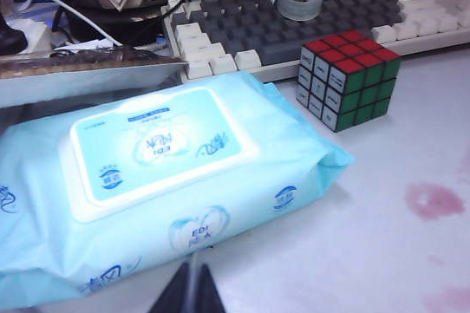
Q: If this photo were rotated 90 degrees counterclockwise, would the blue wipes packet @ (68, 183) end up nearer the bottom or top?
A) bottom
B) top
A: A
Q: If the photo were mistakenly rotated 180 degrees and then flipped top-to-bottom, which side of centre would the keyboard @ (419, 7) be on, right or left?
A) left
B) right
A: A
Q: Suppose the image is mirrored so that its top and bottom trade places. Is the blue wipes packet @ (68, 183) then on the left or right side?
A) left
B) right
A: A
